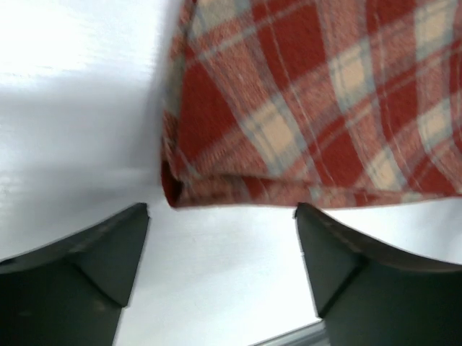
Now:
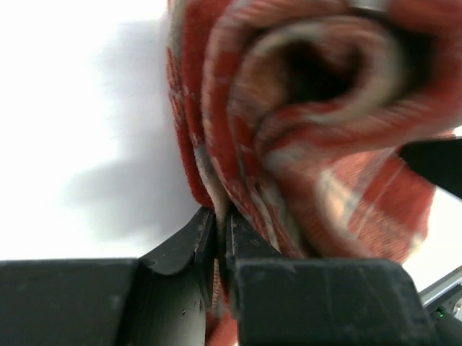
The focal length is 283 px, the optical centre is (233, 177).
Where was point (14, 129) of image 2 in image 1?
out of view
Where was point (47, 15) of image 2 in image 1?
out of view
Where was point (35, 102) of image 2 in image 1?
out of view
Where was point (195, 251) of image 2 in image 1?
on the gripper
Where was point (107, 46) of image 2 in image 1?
out of view
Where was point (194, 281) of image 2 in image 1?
on the gripper
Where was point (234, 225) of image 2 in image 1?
on the gripper
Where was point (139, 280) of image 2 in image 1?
on the gripper
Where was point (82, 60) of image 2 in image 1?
out of view
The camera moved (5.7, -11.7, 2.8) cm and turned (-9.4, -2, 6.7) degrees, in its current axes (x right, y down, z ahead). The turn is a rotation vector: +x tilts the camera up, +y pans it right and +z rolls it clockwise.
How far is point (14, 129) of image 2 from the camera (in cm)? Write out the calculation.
Same point in image 1: out of view, so can't triangulate
Depth ≈ 10.5 cm
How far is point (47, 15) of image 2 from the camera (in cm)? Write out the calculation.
Same point in image 1: out of view, so can't triangulate
Depth ≈ 9.9 cm
